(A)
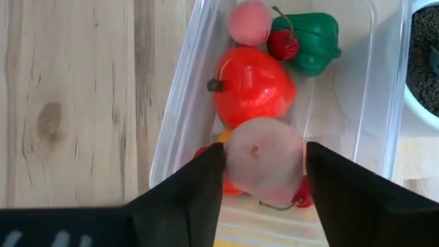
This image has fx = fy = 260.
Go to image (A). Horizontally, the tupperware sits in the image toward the right.
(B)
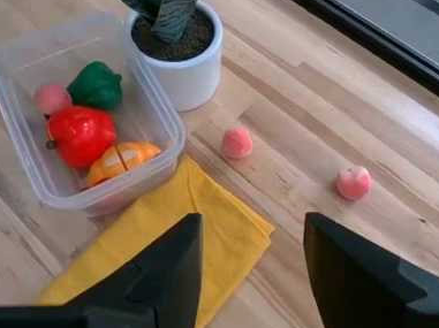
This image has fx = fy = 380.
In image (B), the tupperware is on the left.
